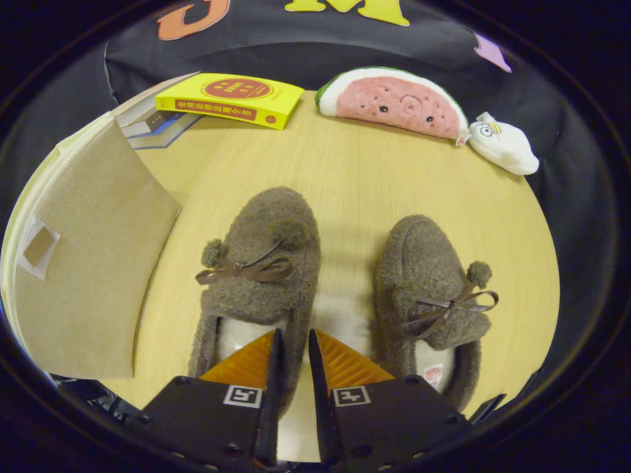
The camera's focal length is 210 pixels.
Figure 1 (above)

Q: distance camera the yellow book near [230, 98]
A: 26.3cm
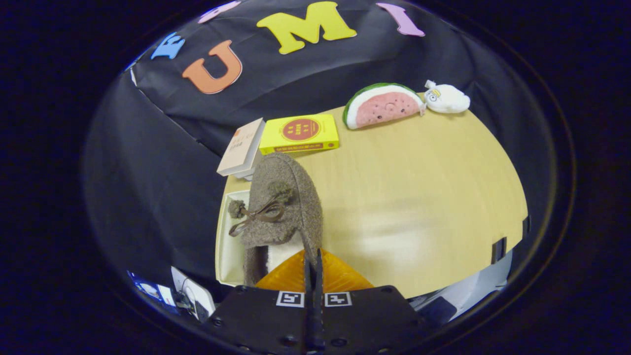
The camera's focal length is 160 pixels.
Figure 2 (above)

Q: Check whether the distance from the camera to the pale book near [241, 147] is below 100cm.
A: yes
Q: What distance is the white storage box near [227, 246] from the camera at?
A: 30.9cm
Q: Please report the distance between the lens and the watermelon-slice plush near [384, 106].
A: 43.4cm
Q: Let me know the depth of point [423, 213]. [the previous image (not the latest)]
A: 24.4cm
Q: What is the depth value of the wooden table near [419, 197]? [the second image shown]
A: 34.3cm
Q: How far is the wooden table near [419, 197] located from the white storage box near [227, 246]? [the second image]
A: 49.8cm
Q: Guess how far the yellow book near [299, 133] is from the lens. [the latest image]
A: 51.7cm
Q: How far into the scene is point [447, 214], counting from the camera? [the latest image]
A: 28.7cm
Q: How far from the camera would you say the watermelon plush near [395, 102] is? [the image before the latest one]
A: 27.8cm
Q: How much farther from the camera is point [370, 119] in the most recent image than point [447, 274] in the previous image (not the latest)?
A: 35.2cm
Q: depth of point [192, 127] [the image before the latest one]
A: 31.9cm
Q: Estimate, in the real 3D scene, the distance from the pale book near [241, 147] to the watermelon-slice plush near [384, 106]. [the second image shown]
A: 53.3cm
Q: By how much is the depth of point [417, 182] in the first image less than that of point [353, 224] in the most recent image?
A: 9.8cm
